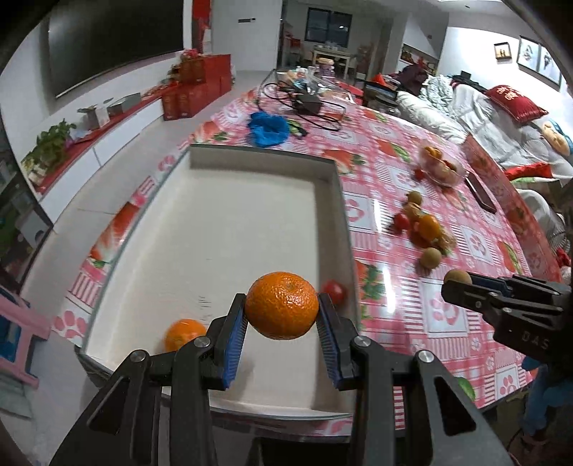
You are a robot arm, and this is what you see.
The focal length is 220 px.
- distance the spot at pixel (266,140) and the spot at pixel (326,120)
Use centimeters. Leave out the unit.
= 21.9
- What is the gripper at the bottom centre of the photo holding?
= A round orange fruit
- I need the actual distance from the mandarin orange at (282,305) to the white tray at (323,201), not the on-screen one. Use centimeters. Leave out the unit.
= 20.1
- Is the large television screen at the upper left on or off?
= Off
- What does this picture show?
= Black robot grippers handle round fruit around a white bin on a table with a pink patterned cloth, in a room with a television and a couch.
